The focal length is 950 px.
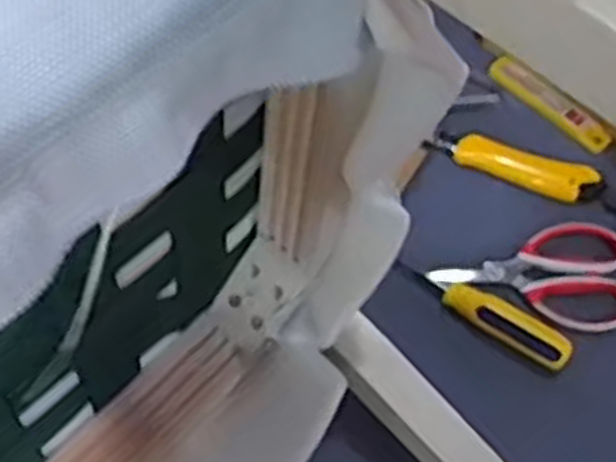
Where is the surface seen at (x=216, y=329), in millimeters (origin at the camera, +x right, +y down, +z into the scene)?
(-69, 75, 714)

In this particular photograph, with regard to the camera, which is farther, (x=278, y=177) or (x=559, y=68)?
(x=278, y=177)

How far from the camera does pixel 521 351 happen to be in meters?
0.797

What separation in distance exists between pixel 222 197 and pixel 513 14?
0.977 ft

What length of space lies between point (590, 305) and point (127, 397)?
407 millimetres

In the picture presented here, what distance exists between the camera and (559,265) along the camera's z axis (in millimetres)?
831

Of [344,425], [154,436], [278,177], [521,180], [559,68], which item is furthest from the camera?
[521,180]

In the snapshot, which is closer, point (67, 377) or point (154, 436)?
point (67, 377)

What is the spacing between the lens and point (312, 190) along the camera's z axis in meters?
0.576

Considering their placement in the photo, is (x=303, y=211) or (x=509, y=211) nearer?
(x=303, y=211)

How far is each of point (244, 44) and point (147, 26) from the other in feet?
0.145

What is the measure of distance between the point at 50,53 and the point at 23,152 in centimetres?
3.2

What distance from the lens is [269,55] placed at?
1.135 ft

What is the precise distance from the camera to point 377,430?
29.25 inches

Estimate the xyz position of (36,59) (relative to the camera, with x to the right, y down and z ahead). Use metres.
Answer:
(-0.083, -0.052, 0.287)

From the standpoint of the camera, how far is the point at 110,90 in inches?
11.98

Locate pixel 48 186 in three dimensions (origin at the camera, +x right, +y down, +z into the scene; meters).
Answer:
(-0.083, -0.014, 0.303)

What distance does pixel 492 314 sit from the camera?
79.7 centimetres

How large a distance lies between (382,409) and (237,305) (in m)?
0.136

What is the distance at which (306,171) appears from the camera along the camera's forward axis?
563 mm

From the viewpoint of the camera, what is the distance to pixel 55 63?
291 mm

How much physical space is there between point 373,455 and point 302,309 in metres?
0.151

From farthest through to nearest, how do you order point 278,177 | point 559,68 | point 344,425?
1. point 344,425
2. point 278,177
3. point 559,68
